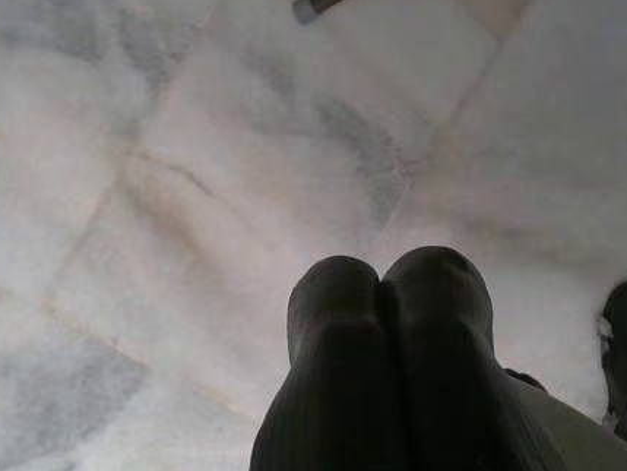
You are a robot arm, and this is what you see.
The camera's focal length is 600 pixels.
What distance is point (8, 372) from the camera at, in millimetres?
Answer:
651 millimetres.
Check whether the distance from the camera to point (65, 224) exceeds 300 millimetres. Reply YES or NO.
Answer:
YES.
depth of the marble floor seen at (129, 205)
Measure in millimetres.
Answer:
653 millimetres.
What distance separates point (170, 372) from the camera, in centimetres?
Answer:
64.0 centimetres.
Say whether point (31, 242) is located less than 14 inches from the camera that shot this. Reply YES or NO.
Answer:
NO.
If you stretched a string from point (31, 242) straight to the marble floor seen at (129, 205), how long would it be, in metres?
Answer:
0.114 metres.
